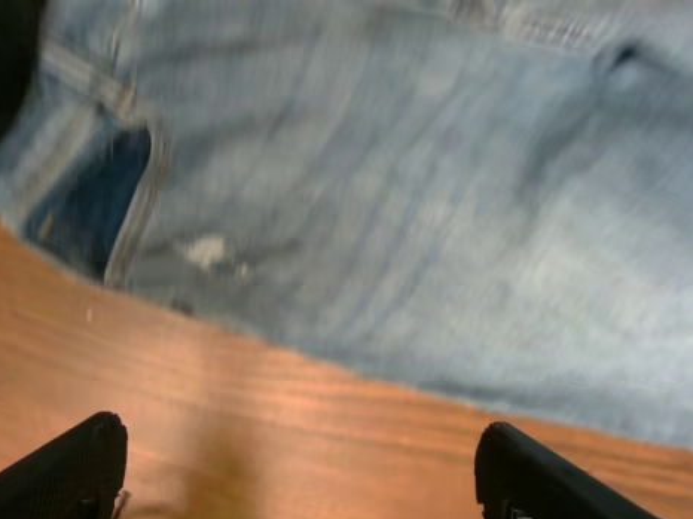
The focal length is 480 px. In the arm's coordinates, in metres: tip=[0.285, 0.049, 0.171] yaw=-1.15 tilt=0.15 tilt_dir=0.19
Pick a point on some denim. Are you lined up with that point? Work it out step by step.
Denim: at (449, 194)
Spot straight below the gripper: (292, 230)
Gap right in the image ≈ 0.086 m
Gap up in the image ≈ 0.021 m
Image right, in the arm's axes = (cos(yaw), sin(yaw)) = (cos(-1.15), sin(-1.15)) = (0.408, -0.913)
Image up, in the arm's axes = (-sin(yaw), cos(yaw)) = (0.913, 0.408)
Move = gap right * image right + gap up * image up = 0.086 * (0.408, -0.913) + 0.021 * (0.913, 0.408) = (0.054, -0.070) m
Goal = tip + move = (0.285, 0.049) + (0.054, -0.070) = (0.339, -0.021) m
Distance to move = sqrt(0.054^2 + (-0.070)^2) = 0.088 m
Lined up (within 0.02 m)? 0.088 >= 0.02, so no
